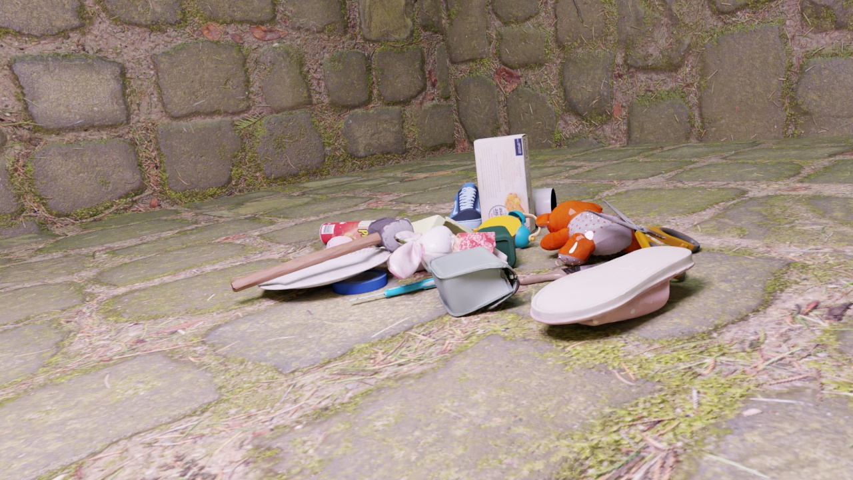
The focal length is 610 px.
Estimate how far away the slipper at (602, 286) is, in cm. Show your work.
Edges: (531, 317), (694, 261)
Real span parallel to the image plane ≈ 21.9 cm
Apparent span = √((694 − 531)² + (317 − 261)²) = 172 px
Depth = focal length × real span / apparent span = 610 × 21.9 / 172 = 77.7 cm
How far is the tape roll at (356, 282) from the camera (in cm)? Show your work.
Edges: (333, 291), (387, 276)
Real span parallel to the image plane ≈ 9.6 cm
Apparent span = √((387 − 333)² + (291 − 276)²) = 56 px
Depth = focal length × real span / apparent span = 610 × 9.6 / 56 = 104.6 cm
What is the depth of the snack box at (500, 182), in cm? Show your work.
Edges: (499, 136), (507, 213)
Real span parallel to the image plane ≈ 16.4 cm
Apparent span = √((507 − 499)² + (213 − 136)²) = 77 px
Depth = focal length × real span / apparent span = 610 × 16.4 / 77 = 129.9 cm
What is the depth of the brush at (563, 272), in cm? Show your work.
Edges: (518, 282), (598, 265)
Real span parallel to the image plane ≈ 12.6 cm
Apparent span = √((598 − 518)² + (282 − 265)²) = 82 px
Depth = focal length × real span / apparent span = 610 × 12.6 / 82 = 93.7 cm
